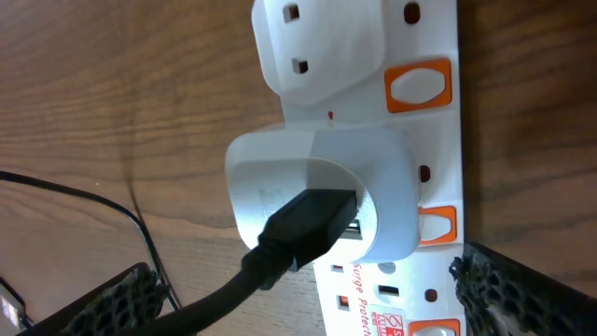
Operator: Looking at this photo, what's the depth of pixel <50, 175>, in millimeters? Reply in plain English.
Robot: From the lens, pixel <50, 175> is about 278mm away.
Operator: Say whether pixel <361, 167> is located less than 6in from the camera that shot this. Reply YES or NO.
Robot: YES
